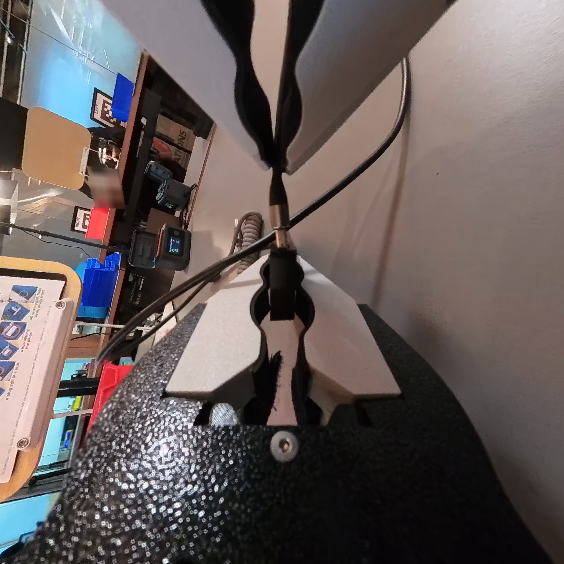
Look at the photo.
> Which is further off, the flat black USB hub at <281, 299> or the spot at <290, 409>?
spot at <290, 409>
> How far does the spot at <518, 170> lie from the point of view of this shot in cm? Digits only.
9.3
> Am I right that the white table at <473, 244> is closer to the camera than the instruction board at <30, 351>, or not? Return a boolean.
true
